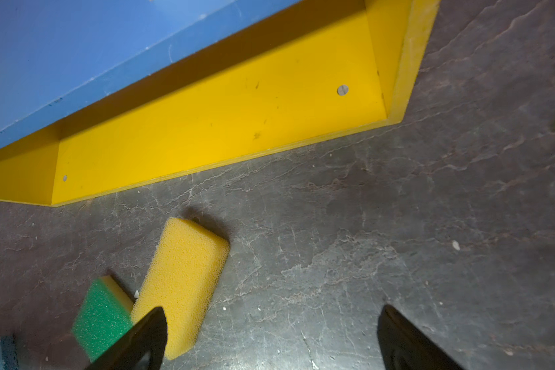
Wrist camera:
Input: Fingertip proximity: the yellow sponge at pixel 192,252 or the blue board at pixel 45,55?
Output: The yellow sponge
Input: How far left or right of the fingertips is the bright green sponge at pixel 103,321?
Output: 19 cm left
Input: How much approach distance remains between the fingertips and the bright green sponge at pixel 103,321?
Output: 11 cm
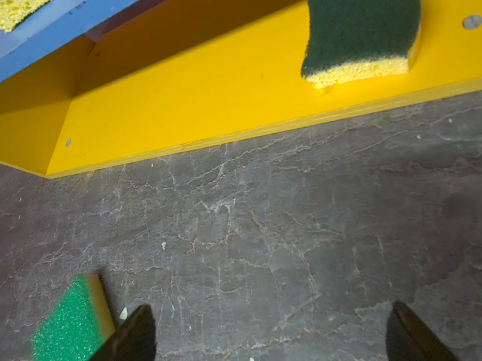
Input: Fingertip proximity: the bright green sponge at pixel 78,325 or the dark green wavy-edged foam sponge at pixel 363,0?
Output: The dark green wavy-edged foam sponge
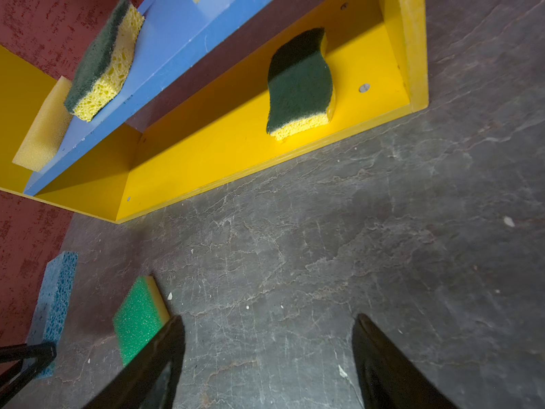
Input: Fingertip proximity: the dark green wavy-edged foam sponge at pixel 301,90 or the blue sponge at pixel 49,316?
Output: The dark green wavy-edged foam sponge
